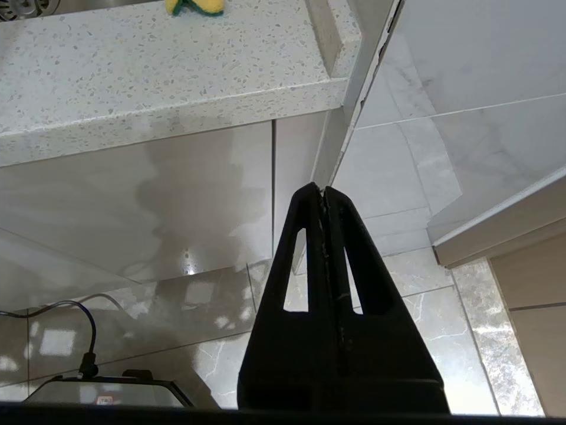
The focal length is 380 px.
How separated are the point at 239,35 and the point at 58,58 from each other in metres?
0.14

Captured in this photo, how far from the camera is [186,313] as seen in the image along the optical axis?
1015mm

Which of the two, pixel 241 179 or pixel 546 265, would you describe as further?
pixel 546 265

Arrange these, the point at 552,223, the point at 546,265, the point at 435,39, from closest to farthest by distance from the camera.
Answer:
1. the point at 435,39
2. the point at 552,223
3. the point at 546,265

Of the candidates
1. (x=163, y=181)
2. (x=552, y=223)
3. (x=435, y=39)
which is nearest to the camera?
(x=435, y=39)

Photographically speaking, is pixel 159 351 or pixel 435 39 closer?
pixel 435 39

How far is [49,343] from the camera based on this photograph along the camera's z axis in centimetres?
97.8

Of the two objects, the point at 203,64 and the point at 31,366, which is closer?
the point at 203,64

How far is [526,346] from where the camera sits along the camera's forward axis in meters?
1.10

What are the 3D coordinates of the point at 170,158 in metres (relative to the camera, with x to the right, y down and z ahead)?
(-0.104, -0.050, 0.350)

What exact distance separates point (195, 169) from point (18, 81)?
16.1 cm

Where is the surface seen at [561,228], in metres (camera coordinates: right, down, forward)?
(0.538, 0.030, 0.722)

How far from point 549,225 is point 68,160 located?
0.81m

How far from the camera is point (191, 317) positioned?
1013 millimetres

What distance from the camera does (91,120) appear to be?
268 millimetres

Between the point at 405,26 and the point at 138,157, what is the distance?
0.773 ft

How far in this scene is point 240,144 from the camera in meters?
0.36

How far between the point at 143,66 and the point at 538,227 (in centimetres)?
76.3

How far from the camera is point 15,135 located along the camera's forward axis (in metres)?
0.27

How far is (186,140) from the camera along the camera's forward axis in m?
0.33

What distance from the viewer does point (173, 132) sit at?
302 millimetres

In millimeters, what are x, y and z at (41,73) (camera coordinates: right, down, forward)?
(-178, -102, 278)

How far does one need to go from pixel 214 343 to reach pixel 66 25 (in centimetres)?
86.4
